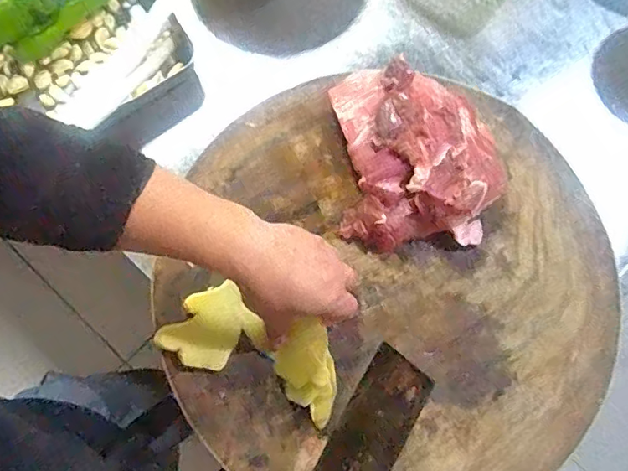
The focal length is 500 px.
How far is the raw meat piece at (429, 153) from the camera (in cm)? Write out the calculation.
Opposite edges: (398, 55), (398, 246)
True size ≈ 19.3 cm
Size in pixels = 246 - 55 = 191 px
Distance from the camera = focal length * true size / size in pixels = 500 * 19.3 / 191 = 50.5 cm
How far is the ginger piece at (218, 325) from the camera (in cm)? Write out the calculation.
Opposite edges: (160, 348), (252, 311)
True size ≈ 9.5 cm
Size in pixels = sqrt((252 - 160)^2 + (348 - 311)^2) = 99 px
Distance from the camera = focal length * true size / size in pixels = 500 * 9.5 / 99 = 48.0 cm
